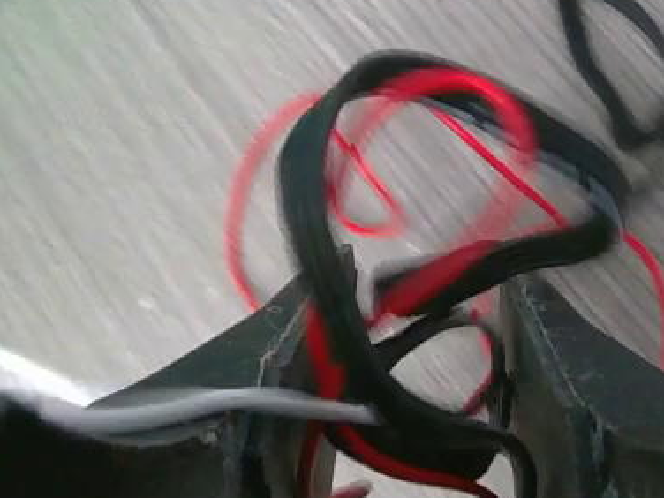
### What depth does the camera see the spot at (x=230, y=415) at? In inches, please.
3.0 in.

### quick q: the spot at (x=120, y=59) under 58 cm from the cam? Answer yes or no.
Yes.

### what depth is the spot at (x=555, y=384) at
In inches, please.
3.3 in.

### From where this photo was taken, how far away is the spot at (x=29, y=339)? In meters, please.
0.257 m.

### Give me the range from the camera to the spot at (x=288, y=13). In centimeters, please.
21.3 cm.

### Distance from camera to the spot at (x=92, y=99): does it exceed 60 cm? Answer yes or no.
No.

